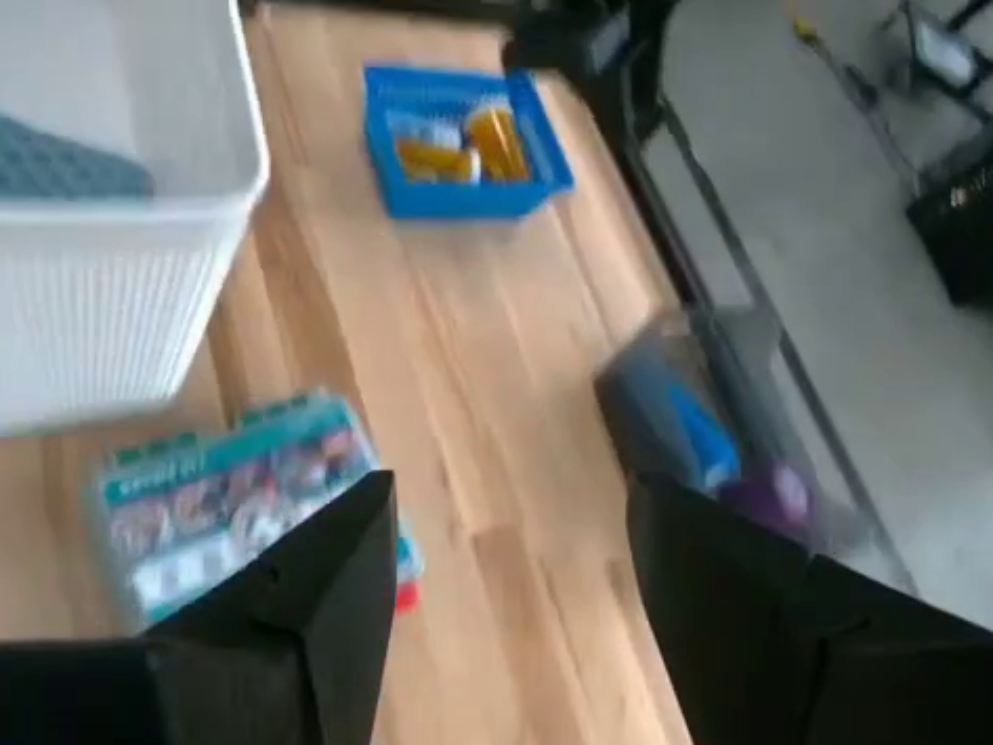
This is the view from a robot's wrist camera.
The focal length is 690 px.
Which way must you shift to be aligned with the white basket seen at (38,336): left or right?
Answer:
Left
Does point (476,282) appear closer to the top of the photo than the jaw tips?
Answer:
Yes
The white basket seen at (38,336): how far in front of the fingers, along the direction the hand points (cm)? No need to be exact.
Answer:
16 cm
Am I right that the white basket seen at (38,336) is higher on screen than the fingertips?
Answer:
Yes
